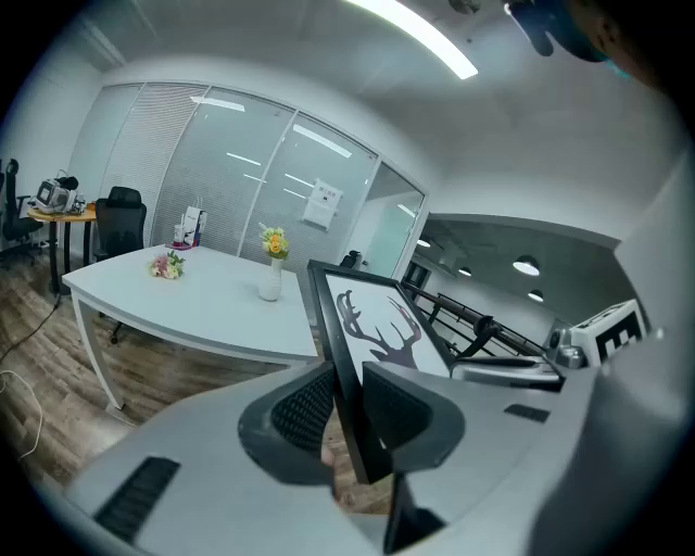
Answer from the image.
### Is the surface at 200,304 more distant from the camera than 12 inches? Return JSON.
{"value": true}

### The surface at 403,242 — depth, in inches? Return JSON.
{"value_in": 93.9}

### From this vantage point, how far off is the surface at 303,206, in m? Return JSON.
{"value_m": 1.699}

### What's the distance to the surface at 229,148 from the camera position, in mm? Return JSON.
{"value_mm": 1209}

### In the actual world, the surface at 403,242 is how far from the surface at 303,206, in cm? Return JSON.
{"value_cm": 152.1}

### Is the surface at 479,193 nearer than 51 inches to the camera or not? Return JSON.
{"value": false}

